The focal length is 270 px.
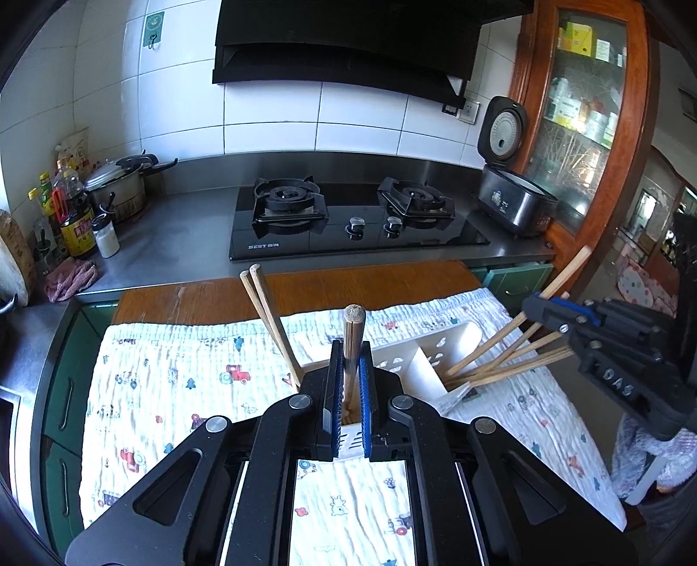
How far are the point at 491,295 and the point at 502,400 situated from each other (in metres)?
0.264

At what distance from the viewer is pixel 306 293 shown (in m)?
0.486

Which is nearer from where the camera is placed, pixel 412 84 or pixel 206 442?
pixel 206 442

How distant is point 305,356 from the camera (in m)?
0.378

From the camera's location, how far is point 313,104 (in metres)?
0.774

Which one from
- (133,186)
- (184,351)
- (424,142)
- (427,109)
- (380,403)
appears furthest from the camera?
(424,142)

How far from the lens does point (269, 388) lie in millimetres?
331

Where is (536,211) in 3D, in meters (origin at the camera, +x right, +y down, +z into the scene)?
(0.664, -0.252, 0.774)

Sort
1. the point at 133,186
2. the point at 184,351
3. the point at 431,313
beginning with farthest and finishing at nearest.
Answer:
the point at 133,186 → the point at 431,313 → the point at 184,351

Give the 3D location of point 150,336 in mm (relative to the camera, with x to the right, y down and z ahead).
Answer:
(-335, 92, 347)

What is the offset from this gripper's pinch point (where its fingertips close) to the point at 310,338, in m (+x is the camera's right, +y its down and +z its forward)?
(-0.062, 0.053, 0.271)

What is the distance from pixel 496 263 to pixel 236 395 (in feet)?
2.516

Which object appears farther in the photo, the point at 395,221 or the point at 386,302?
the point at 395,221

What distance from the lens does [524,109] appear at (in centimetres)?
77.4

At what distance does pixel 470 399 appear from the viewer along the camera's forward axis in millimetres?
346

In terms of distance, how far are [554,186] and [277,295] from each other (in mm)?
1181

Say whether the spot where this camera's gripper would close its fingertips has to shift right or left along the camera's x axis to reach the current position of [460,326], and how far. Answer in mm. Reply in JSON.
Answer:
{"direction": "right", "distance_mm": 117}

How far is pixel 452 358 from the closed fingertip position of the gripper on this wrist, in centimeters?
21.4

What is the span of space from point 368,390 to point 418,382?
204 millimetres

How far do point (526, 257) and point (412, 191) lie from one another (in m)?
0.458

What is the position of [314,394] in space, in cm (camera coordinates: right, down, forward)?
(-1.3, 4.0, 8.9)

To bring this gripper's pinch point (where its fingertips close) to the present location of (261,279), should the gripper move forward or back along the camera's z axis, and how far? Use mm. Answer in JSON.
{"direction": "forward", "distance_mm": 23}

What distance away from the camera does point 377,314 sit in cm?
46.3

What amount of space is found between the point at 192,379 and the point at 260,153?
2.547 ft

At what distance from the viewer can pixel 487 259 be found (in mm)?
719

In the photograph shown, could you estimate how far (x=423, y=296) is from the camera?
519 millimetres

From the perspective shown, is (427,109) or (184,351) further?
(427,109)
